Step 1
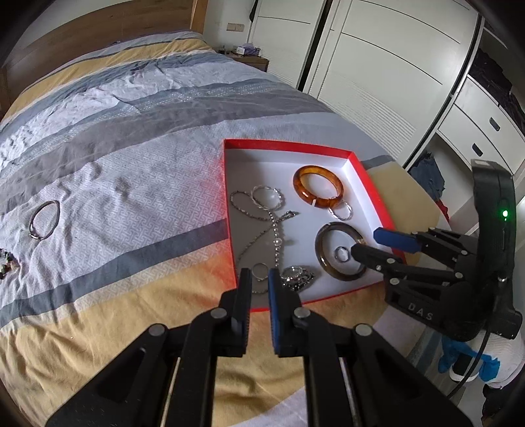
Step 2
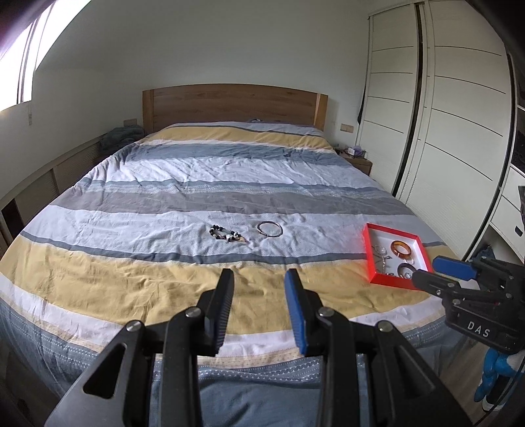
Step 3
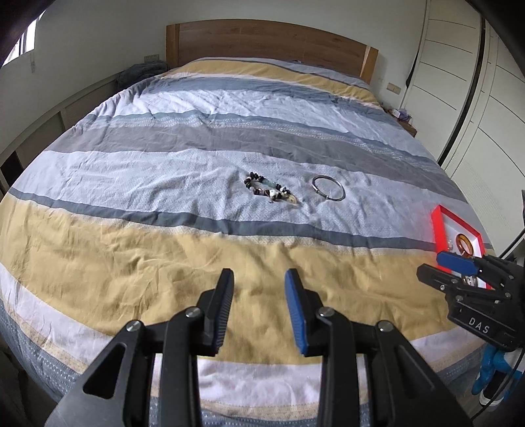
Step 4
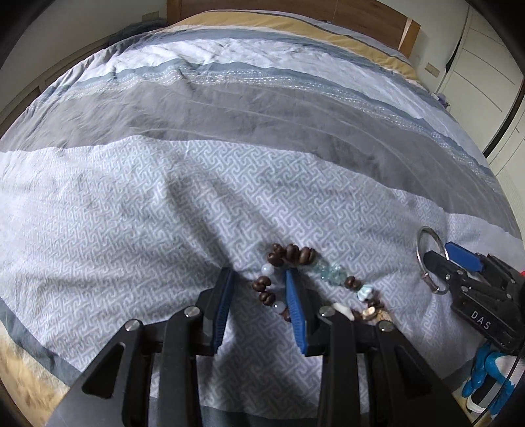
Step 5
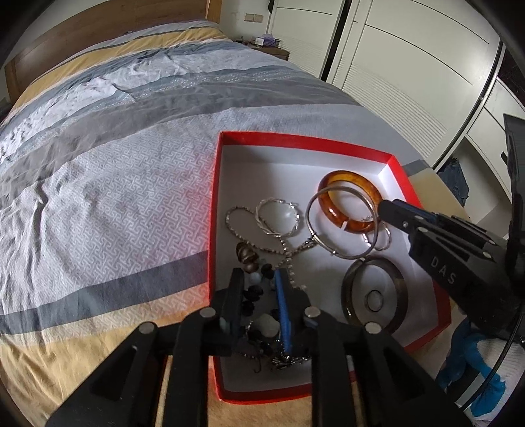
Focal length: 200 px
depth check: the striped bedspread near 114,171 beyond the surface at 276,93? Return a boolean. false
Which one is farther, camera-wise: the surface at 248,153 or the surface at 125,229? the surface at 248,153
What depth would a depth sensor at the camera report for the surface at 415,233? ~95 millimetres
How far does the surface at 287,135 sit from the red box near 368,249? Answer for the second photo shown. ~1325 millimetres
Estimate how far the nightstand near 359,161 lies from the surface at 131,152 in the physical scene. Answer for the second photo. ~2024 millimetres
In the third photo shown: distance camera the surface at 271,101 ~717 millimetres
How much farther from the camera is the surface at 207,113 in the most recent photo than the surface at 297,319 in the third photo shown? 160 millimetres
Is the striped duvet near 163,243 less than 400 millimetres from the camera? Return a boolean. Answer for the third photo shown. true
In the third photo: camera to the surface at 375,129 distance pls ~700 millimetres
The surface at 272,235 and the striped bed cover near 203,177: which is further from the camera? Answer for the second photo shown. the striped bed cover near 203,177
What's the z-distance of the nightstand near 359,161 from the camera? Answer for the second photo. ~1814 millimetres
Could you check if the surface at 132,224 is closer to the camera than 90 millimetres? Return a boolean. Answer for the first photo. false
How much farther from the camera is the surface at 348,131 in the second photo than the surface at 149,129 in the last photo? 1789 millimetres
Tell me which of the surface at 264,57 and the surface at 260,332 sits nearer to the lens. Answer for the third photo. the surface at 260,332
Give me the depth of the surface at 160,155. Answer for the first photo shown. ~253 millimetres
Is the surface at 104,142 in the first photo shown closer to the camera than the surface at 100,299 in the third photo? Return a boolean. false
